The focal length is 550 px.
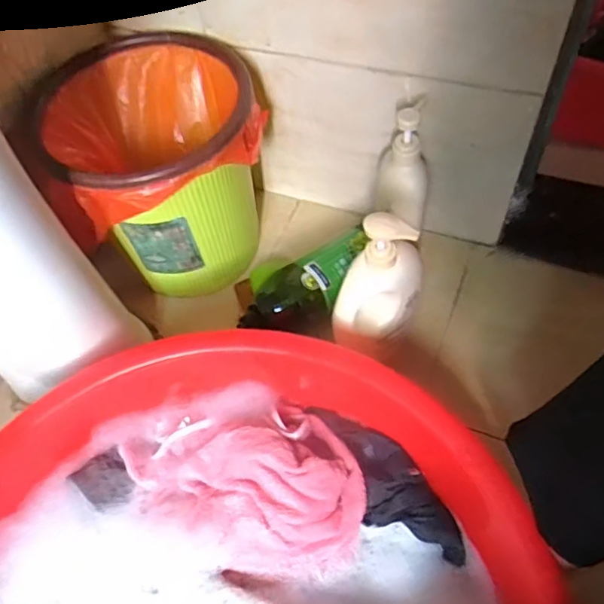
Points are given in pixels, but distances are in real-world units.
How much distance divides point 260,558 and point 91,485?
0.656 ft

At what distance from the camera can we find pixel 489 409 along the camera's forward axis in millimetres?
724

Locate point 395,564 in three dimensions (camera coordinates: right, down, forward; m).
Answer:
(0.094, 0.263, 0.550)

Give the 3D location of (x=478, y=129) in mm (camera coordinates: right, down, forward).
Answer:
(224, -219, 698)

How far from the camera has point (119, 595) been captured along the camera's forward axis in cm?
54.8

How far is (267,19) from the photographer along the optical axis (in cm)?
70.0

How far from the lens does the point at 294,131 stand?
31.97 inches

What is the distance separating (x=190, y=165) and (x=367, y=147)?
291 millimetres

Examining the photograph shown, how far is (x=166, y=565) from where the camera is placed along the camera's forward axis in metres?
0.554

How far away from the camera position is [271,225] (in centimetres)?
91.9

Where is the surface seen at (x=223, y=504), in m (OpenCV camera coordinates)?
(-0.080, 0.206, 0.559)

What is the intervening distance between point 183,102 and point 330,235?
0.297 metres

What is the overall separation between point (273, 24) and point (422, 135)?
24.2 centimetres

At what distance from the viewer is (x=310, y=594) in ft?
1.728

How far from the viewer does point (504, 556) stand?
0.487 m

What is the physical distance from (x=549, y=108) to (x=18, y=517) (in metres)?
0.853

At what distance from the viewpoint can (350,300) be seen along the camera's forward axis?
2.097ft

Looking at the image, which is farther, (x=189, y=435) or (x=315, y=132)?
(x=315, y=132)

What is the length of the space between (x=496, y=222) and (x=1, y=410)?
2.503ft

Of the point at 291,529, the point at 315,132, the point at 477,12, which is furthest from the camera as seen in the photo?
the point at 315,132

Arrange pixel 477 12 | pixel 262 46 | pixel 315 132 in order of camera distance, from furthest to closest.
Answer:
pixel 315 132 → pixel 262 46 → pixel 477 12

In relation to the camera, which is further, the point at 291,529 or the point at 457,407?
the point at 457,407

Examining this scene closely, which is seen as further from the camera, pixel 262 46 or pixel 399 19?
pixel 262 46
